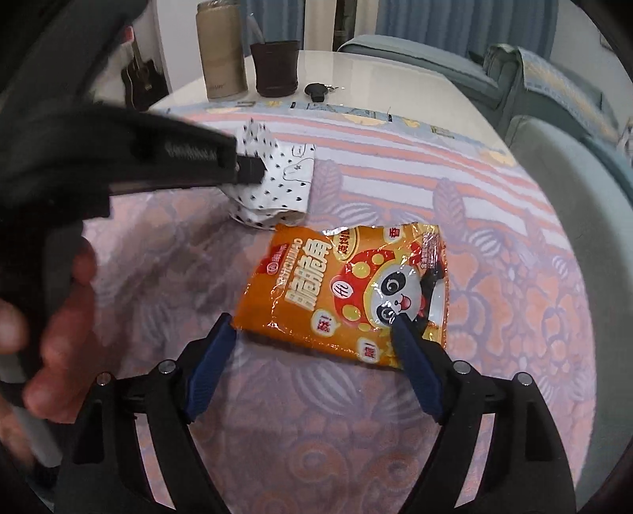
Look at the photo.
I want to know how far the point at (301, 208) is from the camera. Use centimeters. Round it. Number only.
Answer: 15
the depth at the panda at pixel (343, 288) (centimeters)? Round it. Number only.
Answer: 13
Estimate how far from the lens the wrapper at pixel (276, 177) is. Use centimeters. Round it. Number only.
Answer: 16
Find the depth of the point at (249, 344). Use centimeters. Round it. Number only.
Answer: 11
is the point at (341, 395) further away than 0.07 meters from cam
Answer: Yes
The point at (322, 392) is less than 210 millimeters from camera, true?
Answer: Yes
